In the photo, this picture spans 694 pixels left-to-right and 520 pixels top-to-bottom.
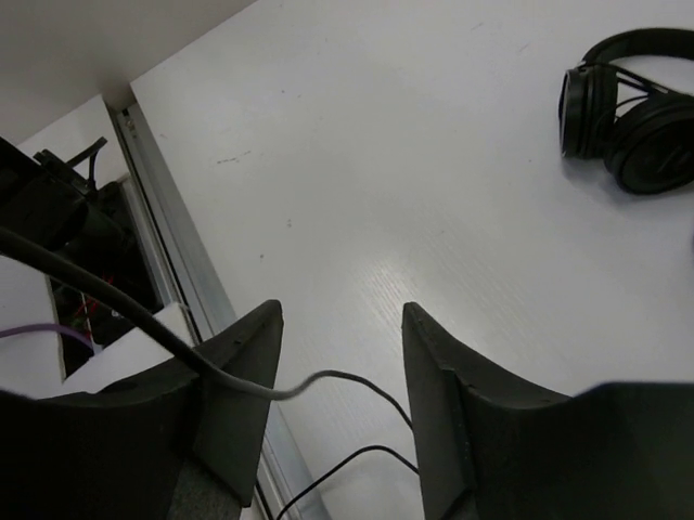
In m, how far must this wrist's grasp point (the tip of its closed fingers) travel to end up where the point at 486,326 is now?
0.190

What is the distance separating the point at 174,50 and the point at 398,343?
0.542 meters

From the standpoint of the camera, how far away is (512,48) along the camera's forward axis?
43.1cm

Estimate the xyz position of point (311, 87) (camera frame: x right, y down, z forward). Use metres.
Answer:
(-0.052, -0.195, 0.488)

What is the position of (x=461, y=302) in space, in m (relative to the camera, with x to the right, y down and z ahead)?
(0.079, 0.035, 0.321)

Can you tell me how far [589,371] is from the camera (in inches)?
10.87

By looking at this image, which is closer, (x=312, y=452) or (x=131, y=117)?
(x=312, y=452)

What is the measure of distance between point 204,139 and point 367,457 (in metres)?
0.392

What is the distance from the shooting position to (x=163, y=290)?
1.322 ft

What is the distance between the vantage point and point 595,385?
0.894 ft

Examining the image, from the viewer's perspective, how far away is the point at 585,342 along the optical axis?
285 millimetres

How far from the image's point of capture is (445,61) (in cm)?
44.9

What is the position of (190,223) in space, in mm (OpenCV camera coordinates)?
(-173, -35, 443)

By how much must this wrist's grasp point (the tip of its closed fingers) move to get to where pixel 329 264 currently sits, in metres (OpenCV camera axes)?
(-0.018, -0.012, 0.220)

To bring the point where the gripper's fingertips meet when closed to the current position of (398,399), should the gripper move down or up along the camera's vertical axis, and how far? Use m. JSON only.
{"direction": "down", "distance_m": 0.082}

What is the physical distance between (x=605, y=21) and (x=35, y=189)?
53.4 cm

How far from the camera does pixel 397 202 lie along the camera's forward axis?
0.381 metres

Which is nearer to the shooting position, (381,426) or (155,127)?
(381,426)

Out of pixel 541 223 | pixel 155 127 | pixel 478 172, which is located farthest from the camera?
pixel 155 127

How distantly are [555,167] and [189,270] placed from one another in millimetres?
346

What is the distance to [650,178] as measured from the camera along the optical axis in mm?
301

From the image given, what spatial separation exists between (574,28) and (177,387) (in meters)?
0.496

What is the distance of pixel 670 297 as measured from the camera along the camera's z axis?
0.930ft

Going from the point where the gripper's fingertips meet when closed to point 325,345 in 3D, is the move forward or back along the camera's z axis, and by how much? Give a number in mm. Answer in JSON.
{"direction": "forward", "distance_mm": 187}

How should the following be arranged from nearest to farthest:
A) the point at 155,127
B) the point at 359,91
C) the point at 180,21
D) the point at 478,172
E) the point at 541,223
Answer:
1. the point at 541,223
2. the point at 478,172
3. the point at 359,91
4. the point at 155,127
5. the point at 180,21

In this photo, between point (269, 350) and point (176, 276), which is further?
point (176, 276)
